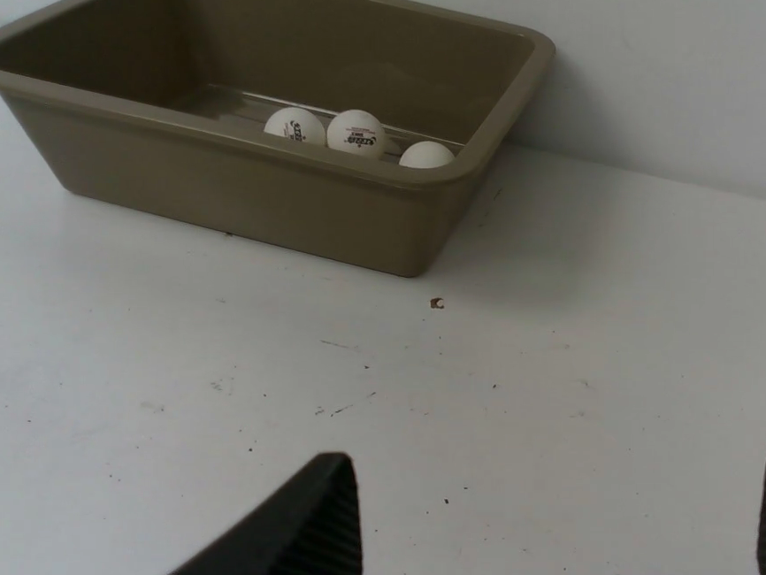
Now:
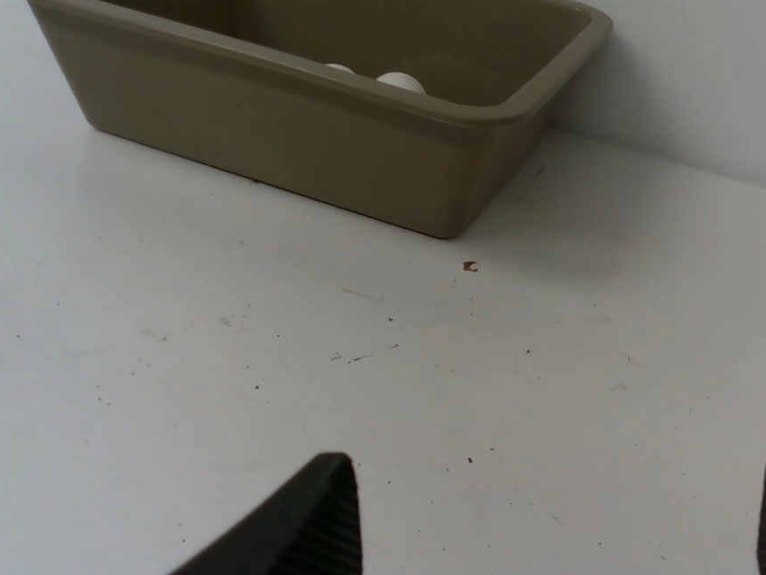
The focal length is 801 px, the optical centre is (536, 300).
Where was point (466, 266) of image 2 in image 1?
[433, 304]
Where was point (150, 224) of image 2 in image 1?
[136, 290]
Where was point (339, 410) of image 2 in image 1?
hidden
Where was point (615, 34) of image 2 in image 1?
[559, 56]
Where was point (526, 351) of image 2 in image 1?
[493, 387]
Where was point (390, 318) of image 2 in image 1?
[366, 365]
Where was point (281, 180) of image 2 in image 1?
[253, 233]
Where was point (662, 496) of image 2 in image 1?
[618, 518]
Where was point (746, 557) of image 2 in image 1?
[694, 569]
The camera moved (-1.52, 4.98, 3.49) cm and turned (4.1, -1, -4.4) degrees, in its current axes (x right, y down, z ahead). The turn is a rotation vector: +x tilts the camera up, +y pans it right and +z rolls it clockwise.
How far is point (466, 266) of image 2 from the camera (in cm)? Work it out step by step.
Match in image 1: (433, 304)
Lens distortion: small
With the camera's turn undone = (433, 304) rotated by (-4.1, 1, 4.4) degrees = (445, 354)
Disparity in y = 354 - 266 = 88 px
Pixels from centre = 354 - 300 = 54 px
Depth = (focal length * move down - pixels from centre * move ahead) / disparity = (801 * 4.98 - 54 * 3.49) / 88 = (3988.98 - 188.46) / 88 = 3800.52 / 88 = 43.2 cm
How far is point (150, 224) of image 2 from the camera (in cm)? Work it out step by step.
Match in image 1: (136, 290)
Lens distortion: small
With the camera's turn undone = (136, 290) rotated by (-4.1, 1, 4.4) degrees = (153, 317)
Disparity in y = 317 - 224 = 93 px
Pixels from centre = 317 - 300 = 17 px
Depth = (focal length * move down - pixels from centre * move ahead) / disparity = (801 * 4.98 - 17 * 3.49) / 93 = (3988.98 - 59.33) / 93 = 3929.65 / 93 = 42.3 cm
